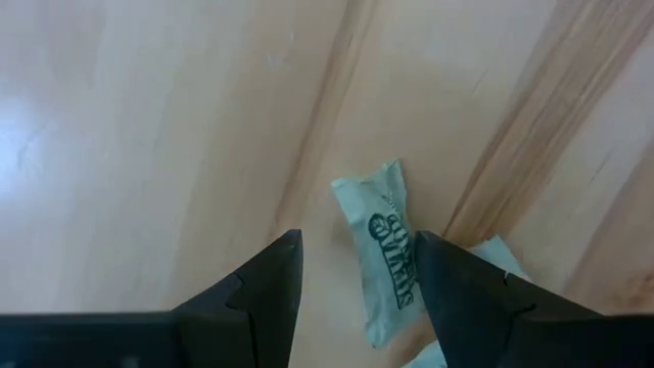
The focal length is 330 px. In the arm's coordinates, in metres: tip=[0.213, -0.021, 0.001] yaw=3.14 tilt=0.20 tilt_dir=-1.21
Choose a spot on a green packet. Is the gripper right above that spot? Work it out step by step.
Green packet: at (371, 197)
Where the gripper would land: (360, 244)
Offset right in the picture ~ 0.003 m
Offset up in the picture ~ 0.016 m
Picture right, in the arm's axes = (cos(yaw), sin(yaw)) = (cos(3.14), sin(3.14)) = (-1.000, 0.002)
Picture up, in the arm's axes = (-sin(yaw), cos(yaw)) = (-0.002, -1.000)
Move = offset right * picture right + offset up * picture up = 0.003 * (-1.000, 0.002) + 0.016 * (-0.002, -1.000) = (-0.003, -0.016) m
New position = tip + move = (0.213, -0.021) + (-0.003, -0.016) = (0.210, -0.037) m
Distance to move = sqrt((-0.003)**2 + (-0.016)**2) = 0.016 m
Lined up (within 0.02 m)? 0.016 < 0.02, so yes
